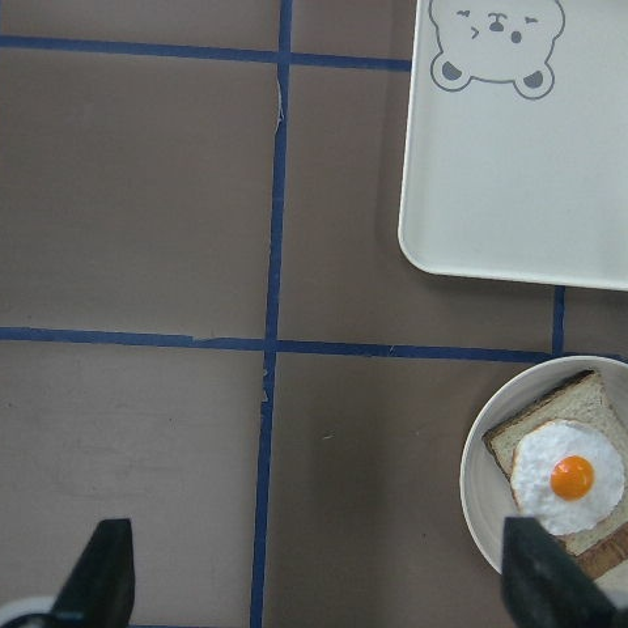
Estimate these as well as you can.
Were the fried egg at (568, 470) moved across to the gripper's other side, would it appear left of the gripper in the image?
Yes.
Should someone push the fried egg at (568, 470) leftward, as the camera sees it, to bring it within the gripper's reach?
Yes.
